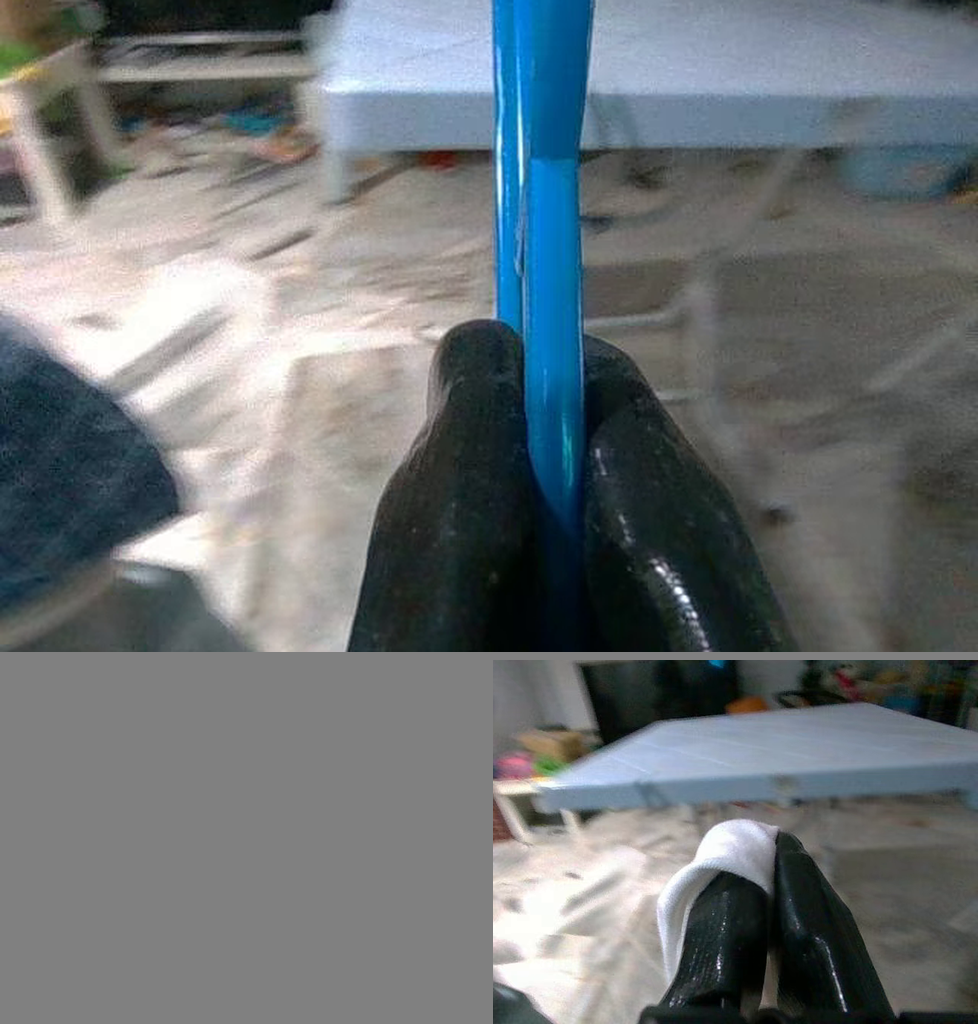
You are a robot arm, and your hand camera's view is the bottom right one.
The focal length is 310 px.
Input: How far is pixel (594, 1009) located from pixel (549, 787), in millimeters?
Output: 743 millimeters
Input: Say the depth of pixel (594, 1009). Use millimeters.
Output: 930 millimeters
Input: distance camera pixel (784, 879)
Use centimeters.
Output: 6.5 centimeters
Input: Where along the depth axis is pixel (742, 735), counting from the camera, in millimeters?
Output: 840 millimeters
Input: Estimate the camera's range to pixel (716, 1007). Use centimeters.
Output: 6.7 centimeters
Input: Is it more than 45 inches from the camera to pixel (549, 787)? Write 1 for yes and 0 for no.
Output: 0
